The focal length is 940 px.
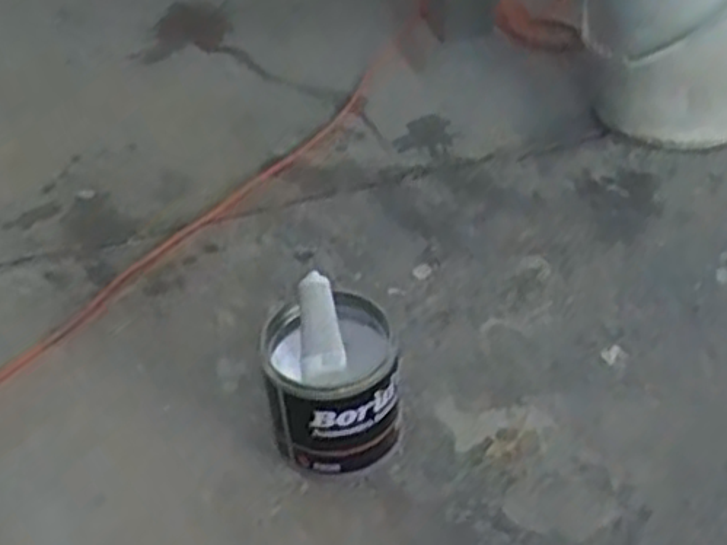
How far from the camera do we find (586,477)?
3.439 ft

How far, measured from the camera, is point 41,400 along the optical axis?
1.178m

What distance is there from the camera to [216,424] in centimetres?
114.1

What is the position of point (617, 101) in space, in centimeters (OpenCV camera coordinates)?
(42.8, -28.9, 159.8)

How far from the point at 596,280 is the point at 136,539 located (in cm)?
68.7

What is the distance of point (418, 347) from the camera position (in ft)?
3.958

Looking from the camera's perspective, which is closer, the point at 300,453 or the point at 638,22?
the point at 300,453

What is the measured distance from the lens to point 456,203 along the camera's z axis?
144.5 cm

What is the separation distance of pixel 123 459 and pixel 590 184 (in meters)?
0.814

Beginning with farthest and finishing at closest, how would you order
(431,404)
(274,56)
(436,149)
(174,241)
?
(274,56) → (436,149) → (174,241) → (431,404)

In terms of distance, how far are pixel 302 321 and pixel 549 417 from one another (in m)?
0.313

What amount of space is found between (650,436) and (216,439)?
0.506 meters

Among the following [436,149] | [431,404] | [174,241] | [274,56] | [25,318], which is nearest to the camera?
[431,404]

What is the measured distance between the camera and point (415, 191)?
149.1 centimetres

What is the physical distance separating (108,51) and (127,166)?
403 mm

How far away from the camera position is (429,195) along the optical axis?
1474mm

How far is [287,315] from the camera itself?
1.015m

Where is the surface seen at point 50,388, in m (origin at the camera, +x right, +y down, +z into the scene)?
(-0.399, 0.148, 1.185)

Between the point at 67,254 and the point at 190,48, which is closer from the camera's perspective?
the point at 67,254

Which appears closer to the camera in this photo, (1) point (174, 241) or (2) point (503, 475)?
(2) point (503, 475)

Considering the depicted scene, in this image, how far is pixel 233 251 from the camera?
1.386 metres

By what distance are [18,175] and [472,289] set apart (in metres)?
0.861

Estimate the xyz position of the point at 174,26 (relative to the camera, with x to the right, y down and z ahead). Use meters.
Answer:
(-0.404, -0.524, 1.990)
